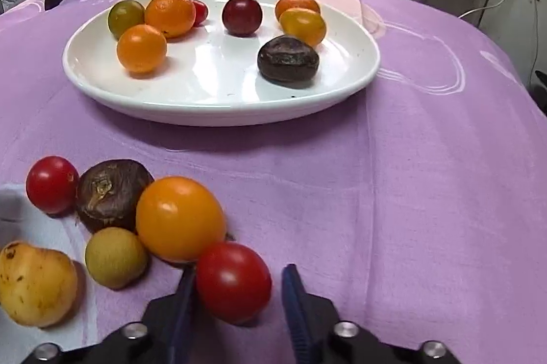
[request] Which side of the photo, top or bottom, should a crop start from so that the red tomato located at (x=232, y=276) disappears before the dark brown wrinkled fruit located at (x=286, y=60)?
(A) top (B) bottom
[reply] B
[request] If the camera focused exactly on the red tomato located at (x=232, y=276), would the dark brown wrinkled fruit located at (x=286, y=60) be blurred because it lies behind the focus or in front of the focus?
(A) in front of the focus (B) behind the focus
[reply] B
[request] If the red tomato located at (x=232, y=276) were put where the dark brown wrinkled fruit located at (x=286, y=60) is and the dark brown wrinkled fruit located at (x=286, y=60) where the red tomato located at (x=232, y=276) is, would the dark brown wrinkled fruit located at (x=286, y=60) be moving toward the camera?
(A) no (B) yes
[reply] B
